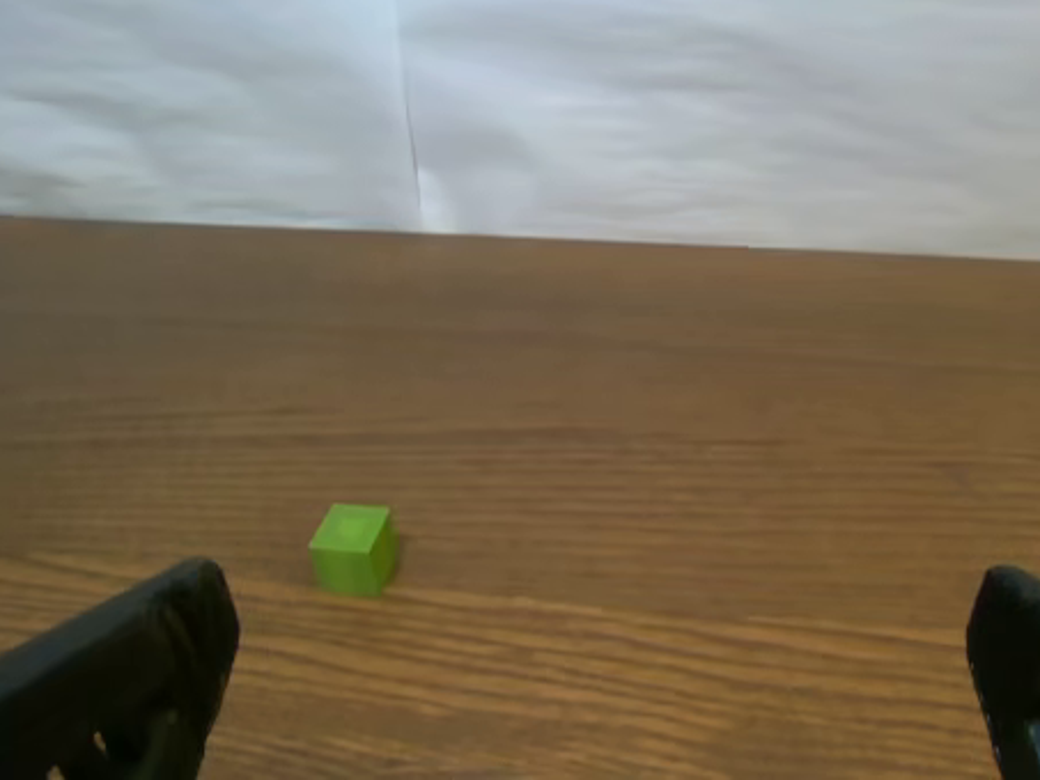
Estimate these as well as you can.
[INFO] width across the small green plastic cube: 3.4 cm
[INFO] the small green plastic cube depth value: 30.8 cm
